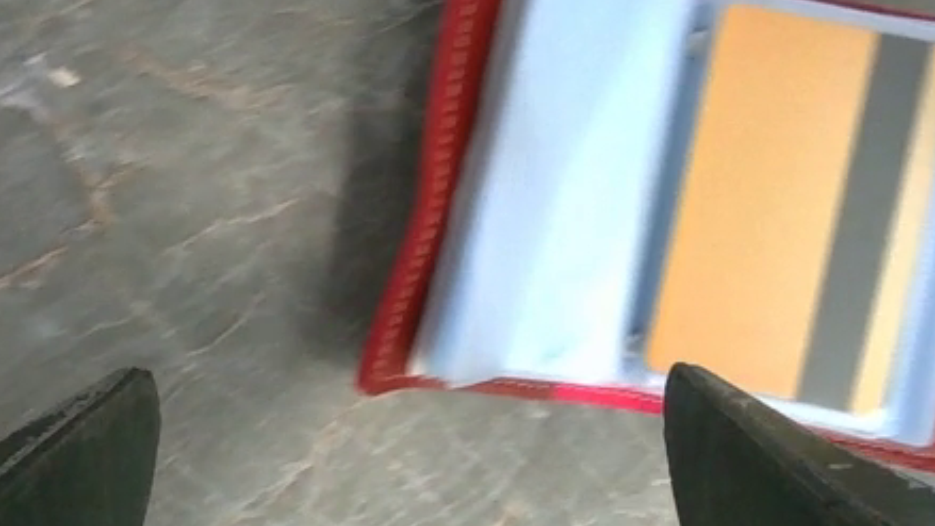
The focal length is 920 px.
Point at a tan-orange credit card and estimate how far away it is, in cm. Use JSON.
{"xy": [827, 96], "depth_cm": 20.4}
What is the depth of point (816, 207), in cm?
20.6
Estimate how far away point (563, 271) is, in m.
0.193
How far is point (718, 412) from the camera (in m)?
0.123
